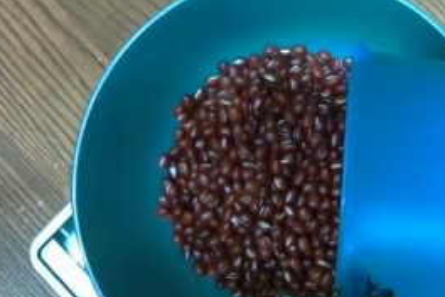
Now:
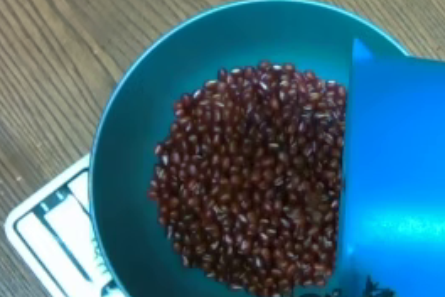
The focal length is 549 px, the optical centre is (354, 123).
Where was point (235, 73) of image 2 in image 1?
[238, 64]
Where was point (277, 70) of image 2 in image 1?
[285, 54]
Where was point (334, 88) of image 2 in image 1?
[351, 68]
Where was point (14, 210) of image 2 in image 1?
[37, 237]
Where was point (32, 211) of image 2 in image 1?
[54, 237]
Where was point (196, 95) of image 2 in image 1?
[198, 95]
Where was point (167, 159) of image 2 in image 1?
[175, 171]
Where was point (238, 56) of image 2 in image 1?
[240, 41]
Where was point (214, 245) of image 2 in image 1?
[237, 261]
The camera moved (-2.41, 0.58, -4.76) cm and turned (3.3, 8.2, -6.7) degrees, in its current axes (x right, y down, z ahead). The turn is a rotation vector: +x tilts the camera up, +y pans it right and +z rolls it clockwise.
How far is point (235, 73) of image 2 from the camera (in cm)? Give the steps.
Match in image 1: (238, 64)
Lens distortion: small
Corrected for the turn = (238, 64) rotated by (-3.3, -8.2, 6.7) degrees = (160, 76)
Disparity in x = 160 − 235 = -75 px
Pixels from centre = 160 − 354 = -194 px
Depth = (focal length × move right − pixels from centre × move ahead) / disparity = (549 × (-2.41) − (-194) × (-4.76)) / (-75) = (-1323.09 − 923.44) / (-75) = -2246.53 / (-75) = 30.0 cm
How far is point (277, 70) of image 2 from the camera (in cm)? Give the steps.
Match in image 1: (285, 54)
Lens distortion: small
Corrected for the turn = (285, 54) rotated by (-3.3, -8.2, 6.7) degrees = (211, 72)
Disparity in x = 211 − 277 = -66 px
Pixels from centre = 211 − 354 = -143 px
Depth = (focal length × move right − pixels from centre × move ahead) / disparity = (549 × (-2.41) − (-143) × (-4.76)) / (-66) = (-1323.09 − 680.68) / (-66) = -2003.77 / (-66) = 30.4 cm
